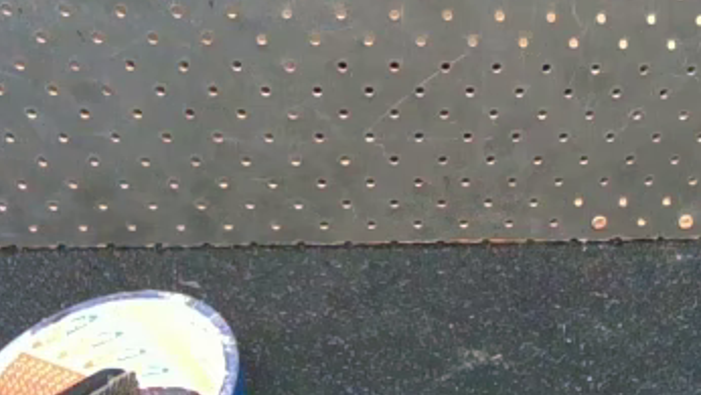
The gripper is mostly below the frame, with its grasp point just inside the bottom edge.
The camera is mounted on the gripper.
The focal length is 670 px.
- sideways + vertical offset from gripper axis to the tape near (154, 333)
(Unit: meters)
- Left: 0.118 m / down: 0.106 m
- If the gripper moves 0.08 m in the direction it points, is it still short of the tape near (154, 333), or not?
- Yes
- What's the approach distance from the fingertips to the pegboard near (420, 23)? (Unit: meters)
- 0.242 m
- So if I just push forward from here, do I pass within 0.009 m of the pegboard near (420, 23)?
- No
